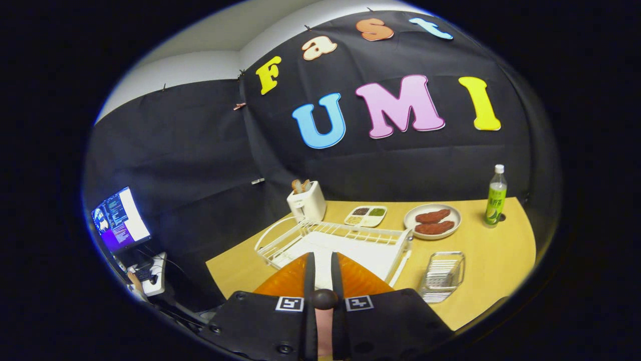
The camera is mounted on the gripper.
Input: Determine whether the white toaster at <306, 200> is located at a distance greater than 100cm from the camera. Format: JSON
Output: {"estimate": false}
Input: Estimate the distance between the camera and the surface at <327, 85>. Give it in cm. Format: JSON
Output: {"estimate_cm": 70.8}
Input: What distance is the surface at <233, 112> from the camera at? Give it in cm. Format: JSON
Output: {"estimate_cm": 104.1}
